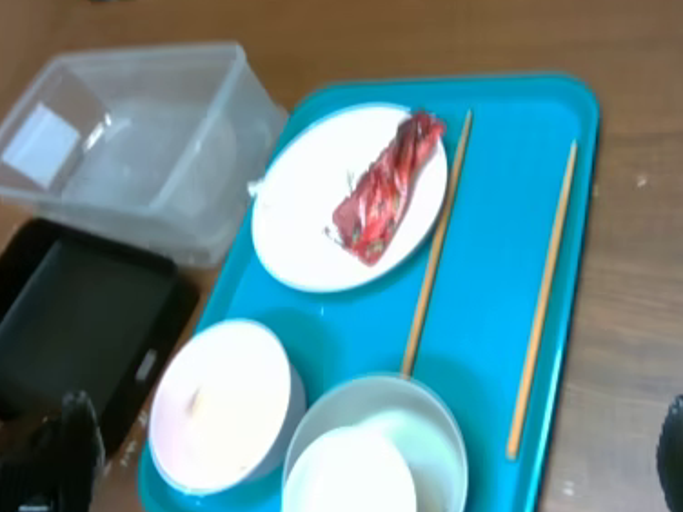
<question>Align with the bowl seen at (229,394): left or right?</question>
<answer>Left for the bowl seen at (229,394).</answer>
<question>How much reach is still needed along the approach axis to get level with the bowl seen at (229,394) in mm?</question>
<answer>Roughly 285 millimetres ahead of the tips.</answer>
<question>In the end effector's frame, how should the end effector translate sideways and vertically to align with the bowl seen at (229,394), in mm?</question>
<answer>Move 116 millimetres left and 250 millimetres down.</answer>
